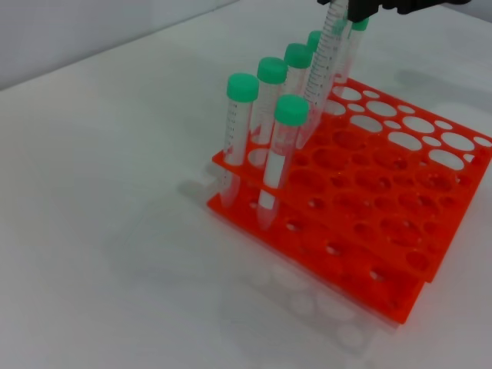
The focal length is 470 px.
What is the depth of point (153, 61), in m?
0.545
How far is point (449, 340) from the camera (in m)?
0.318
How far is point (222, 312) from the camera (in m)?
0.308
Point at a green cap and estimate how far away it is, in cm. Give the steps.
Position in the image: (293, 108)
Edge pixels: (277, 107), (307, 114)
Apparent size = √((307 - 277)² + (114 - 107)²) = 31 px
Physical size ≈ 1.9 cm
Depth = focal length × physical size / apparent size = 470 × 1.9 / 31 = 28.8 cm
